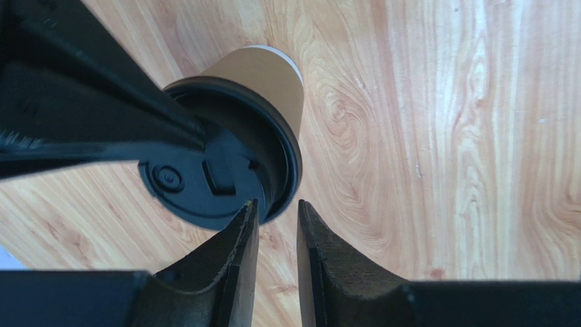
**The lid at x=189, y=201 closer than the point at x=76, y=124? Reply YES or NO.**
NO.

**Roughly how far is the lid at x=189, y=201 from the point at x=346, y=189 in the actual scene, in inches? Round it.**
6in.

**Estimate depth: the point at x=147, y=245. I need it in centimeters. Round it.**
42cm.

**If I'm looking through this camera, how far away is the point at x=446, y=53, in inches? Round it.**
9in.

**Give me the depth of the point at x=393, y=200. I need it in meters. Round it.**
0.30m.

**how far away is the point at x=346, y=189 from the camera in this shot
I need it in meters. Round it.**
0.30m.

